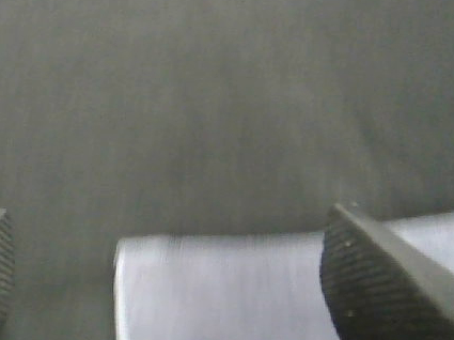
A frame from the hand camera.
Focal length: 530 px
> In the gripper's camera frame: up or down to point at the towel at column 223, row 311?
down
> In which lateral direction, left or right, does the towel at column 223, row 311 sit relative to the gripper?
right
> Tell me whether the jaws would still fall short of the towel at column 223, row 311 once pushed 10 cm along their axis.
yes
